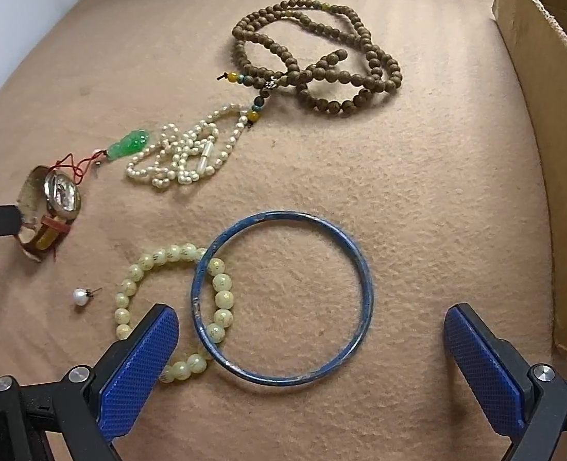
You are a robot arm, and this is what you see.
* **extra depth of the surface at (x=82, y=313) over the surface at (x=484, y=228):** 2.4 centimetres.
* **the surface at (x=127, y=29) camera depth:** 25.5 centimetres.
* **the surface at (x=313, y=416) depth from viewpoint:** 10.2 centimetres.
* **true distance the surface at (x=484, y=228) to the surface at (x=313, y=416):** 10.2 centimetres.
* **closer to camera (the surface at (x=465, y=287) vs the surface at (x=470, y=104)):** The surface at (x=465, y=287).
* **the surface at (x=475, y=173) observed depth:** 12.5 centimetres.
